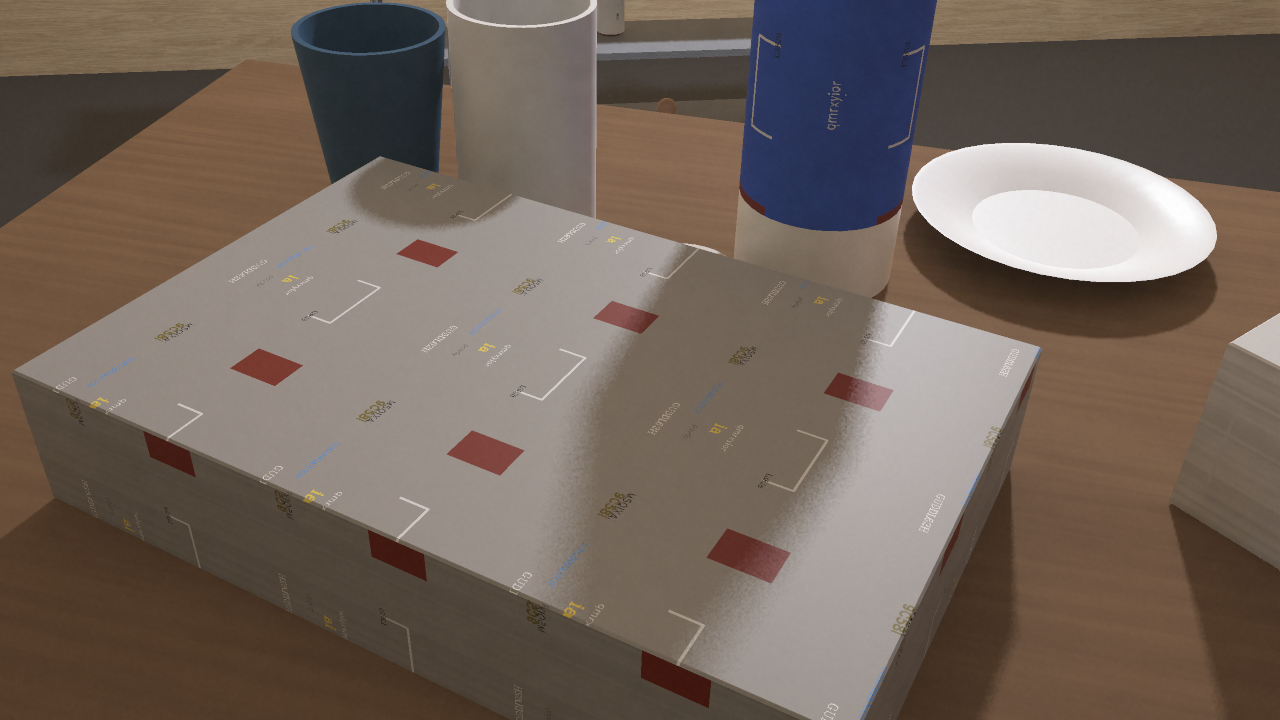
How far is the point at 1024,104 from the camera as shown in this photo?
295.8 centimetres

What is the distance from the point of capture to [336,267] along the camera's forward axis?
1.506 feet

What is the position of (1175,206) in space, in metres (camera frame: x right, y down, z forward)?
(0.275, -0.079, 0.613)

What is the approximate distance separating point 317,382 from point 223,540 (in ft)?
0.19

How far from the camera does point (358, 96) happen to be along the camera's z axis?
55.1cm

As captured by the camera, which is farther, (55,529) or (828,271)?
(828,271)

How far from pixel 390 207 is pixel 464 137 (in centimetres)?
7.8

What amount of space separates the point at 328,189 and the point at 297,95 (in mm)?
252

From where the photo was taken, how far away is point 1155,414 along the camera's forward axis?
490 mm

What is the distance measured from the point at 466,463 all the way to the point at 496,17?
291mm

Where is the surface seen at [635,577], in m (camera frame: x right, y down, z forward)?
(-0.001, 0.060, 0.329)

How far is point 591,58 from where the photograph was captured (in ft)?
1.80

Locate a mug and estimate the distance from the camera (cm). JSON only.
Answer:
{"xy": [526, 97], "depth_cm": 53.7}

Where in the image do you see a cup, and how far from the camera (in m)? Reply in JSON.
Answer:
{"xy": [374, 85], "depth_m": 0.548}

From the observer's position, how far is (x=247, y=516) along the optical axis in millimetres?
372

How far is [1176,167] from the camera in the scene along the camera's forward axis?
2.69m

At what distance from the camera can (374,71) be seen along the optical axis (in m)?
0.54

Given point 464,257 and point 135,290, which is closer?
point 464,257

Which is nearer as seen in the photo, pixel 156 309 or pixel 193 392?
pixel 193 392
